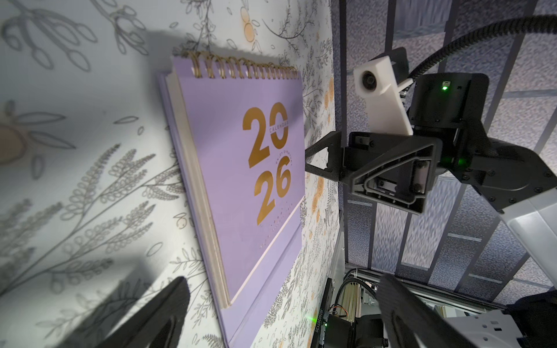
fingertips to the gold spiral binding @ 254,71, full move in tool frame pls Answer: left 0.8 inches, up 3.4 inches, forward 3.7 inches
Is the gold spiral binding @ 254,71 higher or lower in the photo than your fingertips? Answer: higher
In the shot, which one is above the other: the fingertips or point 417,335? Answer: the fingertips
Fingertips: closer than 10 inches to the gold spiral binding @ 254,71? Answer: yep
